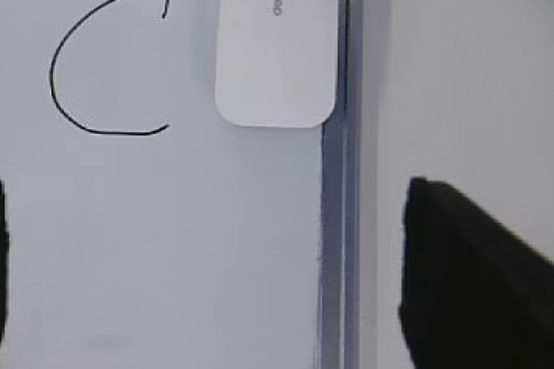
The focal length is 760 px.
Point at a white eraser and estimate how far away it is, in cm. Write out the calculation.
Pixel: (277, 24)
Opposite edges: (222, 3), (338, 8)
Size in the image = sqrt((338 - 222)^2 + (8 - 3)^2) = 116 px
True size: about 5.9 cm
Depth = focal length * true size / size in the image = 760 * 5.9 / 116 = 38.7 cm
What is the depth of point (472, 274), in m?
0.095
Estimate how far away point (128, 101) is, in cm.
42.5
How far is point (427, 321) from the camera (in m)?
0.108
